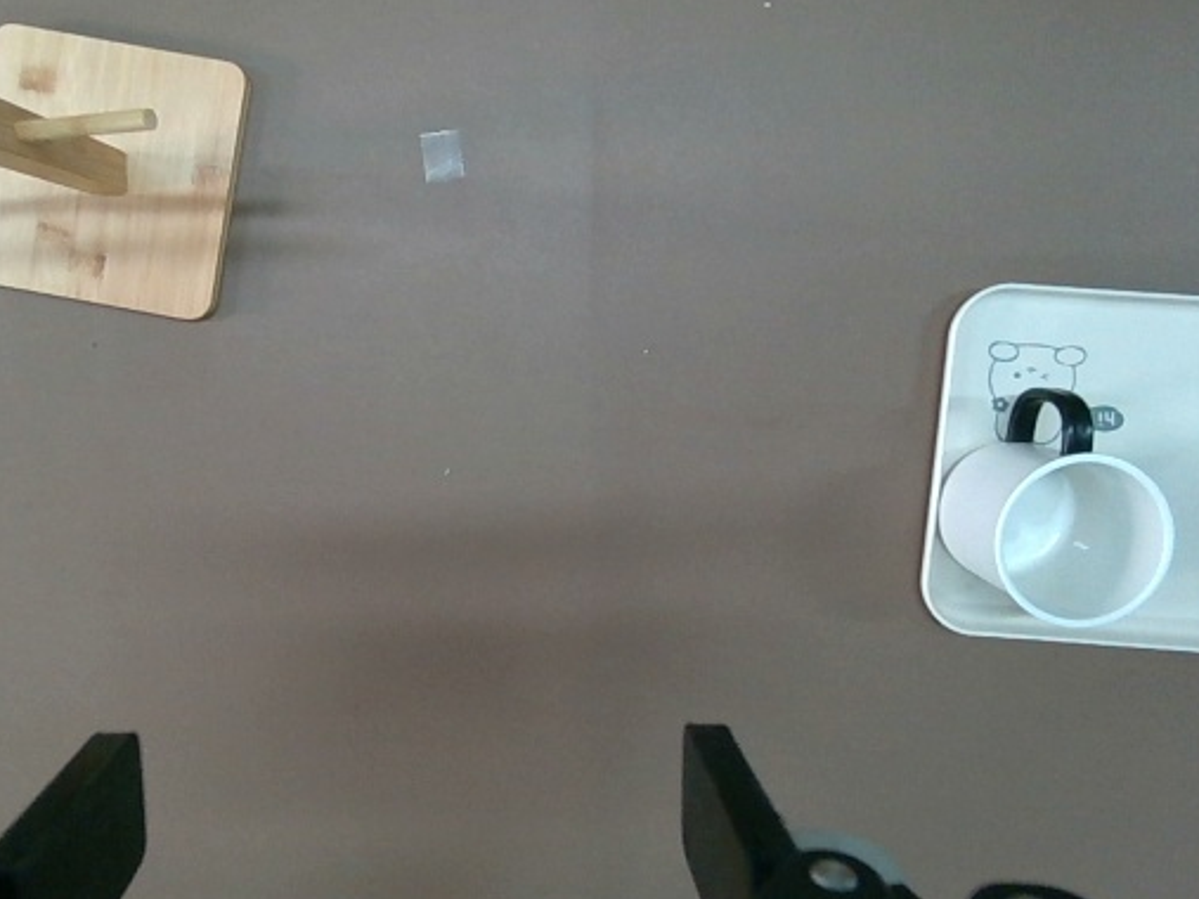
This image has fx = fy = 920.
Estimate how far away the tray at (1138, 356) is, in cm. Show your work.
True size ~ 22.2 cm
Edge pixels: (1070, 642), (1095, 291)
Size in pixels = sqrt((1095 - 1070)**2 + (642 - 291)**2) = 352 px
Depth = focal length * true size / size in pixels = 920 * 22.2 / 352 = 58.0 cm
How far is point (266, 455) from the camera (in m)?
0.584
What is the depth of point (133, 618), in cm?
59.6
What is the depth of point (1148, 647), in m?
0.576
